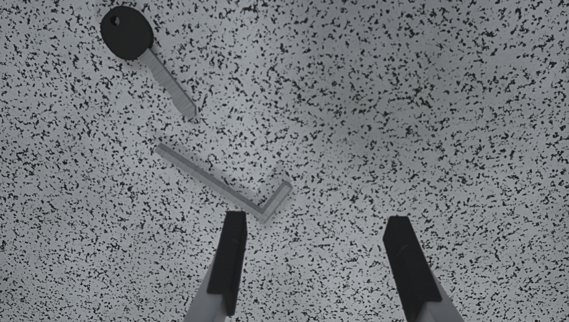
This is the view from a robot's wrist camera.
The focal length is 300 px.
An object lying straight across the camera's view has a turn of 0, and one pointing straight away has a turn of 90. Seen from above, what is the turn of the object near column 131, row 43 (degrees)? 54°
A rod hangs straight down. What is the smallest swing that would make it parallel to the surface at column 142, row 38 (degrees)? 90°
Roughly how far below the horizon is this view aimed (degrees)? 71°
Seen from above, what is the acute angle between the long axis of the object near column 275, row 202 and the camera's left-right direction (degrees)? 35°
